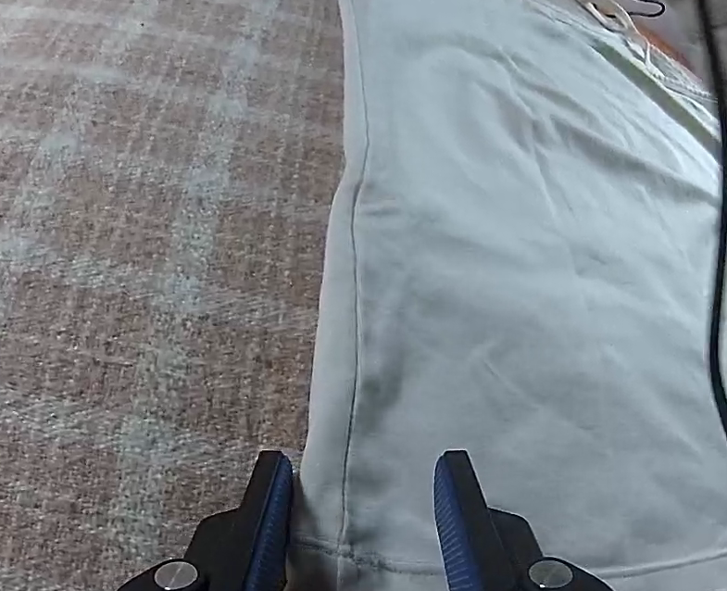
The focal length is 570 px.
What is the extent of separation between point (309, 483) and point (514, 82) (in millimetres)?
227

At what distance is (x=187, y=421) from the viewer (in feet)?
0.41

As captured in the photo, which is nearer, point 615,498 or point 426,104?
point 615,498

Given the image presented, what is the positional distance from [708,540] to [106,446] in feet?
0.63

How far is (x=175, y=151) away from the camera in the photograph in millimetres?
169

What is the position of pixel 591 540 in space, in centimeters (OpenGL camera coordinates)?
(6.6, -7.0, -14.4)

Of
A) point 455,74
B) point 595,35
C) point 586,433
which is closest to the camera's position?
point 586,433

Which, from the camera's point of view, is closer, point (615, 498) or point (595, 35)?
point (615, 498)

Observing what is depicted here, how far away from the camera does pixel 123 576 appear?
101 millimetres

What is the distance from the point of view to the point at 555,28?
349mm

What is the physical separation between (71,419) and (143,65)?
0.13m

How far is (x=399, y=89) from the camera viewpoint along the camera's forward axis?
22.7cm

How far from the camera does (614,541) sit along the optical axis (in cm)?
14.6

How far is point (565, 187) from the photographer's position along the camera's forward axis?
23.5 centimetres

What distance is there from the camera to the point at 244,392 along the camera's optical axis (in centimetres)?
13.5

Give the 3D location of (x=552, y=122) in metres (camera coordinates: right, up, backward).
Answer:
(0.092, 0.085, -0.260)

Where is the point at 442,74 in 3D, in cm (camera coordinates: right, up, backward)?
(3.6, 10.1, -24.7)

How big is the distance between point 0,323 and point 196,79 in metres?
0.11

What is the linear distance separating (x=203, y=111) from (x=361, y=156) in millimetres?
57

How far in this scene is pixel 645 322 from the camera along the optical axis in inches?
8.16

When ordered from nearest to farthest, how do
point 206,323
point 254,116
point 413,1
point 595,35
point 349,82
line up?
1. point 206,323
2. point 254,116
3. point 349,82
4. point 413,1
5. point 595,35

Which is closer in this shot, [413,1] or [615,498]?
[615,498]

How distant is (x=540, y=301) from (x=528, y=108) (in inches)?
4.62
